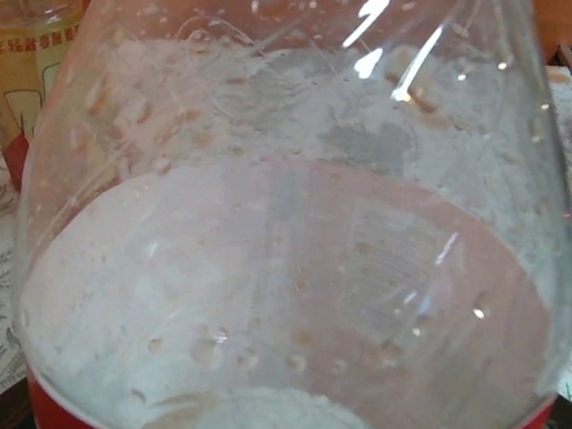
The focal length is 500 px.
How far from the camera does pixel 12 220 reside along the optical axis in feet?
1.12

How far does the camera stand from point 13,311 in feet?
0.89

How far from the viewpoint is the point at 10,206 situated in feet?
1.17

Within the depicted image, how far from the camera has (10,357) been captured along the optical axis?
256mm

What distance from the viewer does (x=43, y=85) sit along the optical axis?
27.3cm

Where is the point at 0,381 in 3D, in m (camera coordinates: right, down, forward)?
(-0.141, 0.083, 0.245)

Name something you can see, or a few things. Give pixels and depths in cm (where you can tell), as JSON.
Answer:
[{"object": "amber bottle", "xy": [14, 39], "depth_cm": 25.7}, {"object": "clear bottle", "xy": [293, 206]}]

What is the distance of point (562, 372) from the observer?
0.25 meters

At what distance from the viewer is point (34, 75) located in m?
0.27

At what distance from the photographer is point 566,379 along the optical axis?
9.90 inches

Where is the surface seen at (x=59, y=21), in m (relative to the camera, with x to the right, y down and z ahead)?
(-0.124, -0.106, 0.265)
